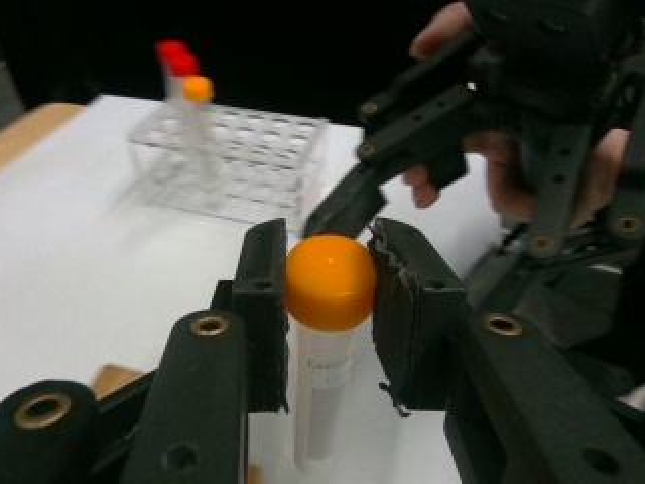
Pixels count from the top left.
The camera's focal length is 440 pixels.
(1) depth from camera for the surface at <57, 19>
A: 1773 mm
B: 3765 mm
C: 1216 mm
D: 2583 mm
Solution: C
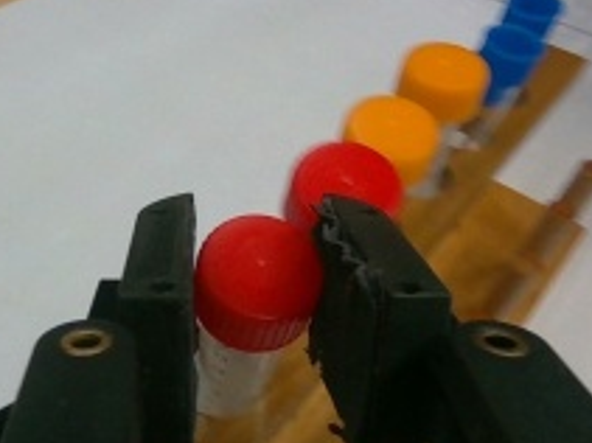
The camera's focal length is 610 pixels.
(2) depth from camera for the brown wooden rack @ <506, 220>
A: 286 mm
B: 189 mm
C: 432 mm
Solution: A
